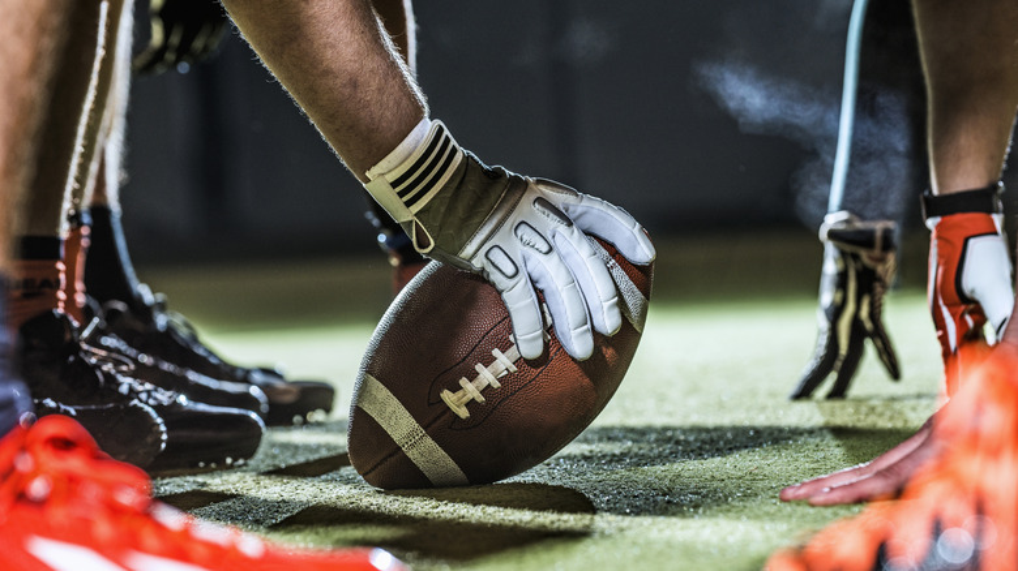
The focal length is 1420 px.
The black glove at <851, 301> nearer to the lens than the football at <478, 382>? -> no
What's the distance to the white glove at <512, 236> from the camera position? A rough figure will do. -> Maybe 110 cm.
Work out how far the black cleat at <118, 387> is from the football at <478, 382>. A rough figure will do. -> About 37 cm apart.
